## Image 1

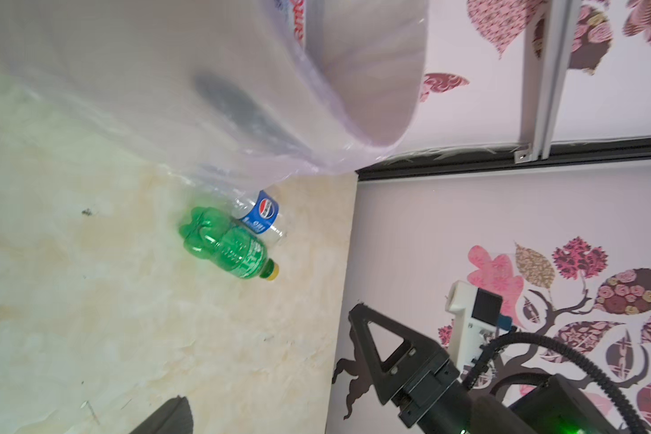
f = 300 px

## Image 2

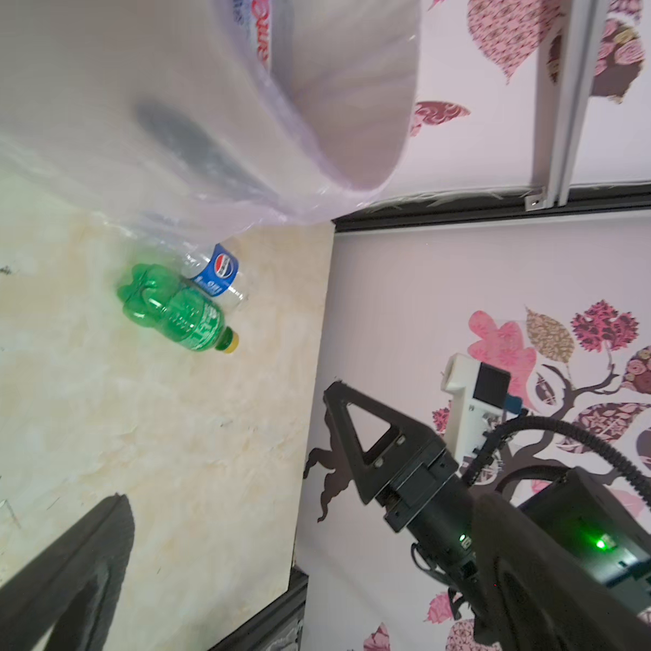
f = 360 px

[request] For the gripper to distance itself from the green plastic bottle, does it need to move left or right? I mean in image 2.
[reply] Right
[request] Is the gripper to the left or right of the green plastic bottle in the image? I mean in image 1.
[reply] Right
